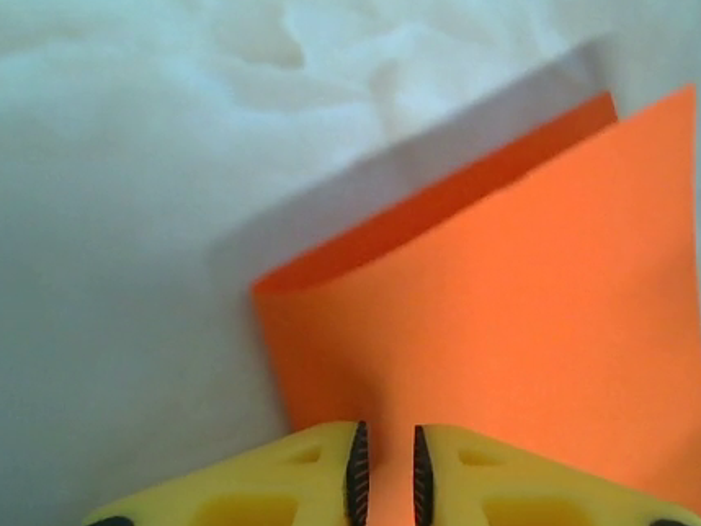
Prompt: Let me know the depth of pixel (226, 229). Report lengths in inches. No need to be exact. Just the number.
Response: 4

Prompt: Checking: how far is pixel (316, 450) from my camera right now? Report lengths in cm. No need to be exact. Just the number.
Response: 8

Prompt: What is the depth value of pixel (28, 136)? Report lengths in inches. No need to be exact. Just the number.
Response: 3

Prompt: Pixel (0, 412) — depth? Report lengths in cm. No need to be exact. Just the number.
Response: 7

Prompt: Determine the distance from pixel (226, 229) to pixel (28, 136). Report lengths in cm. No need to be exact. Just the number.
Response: 3

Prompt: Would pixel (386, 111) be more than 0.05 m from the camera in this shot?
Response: yes

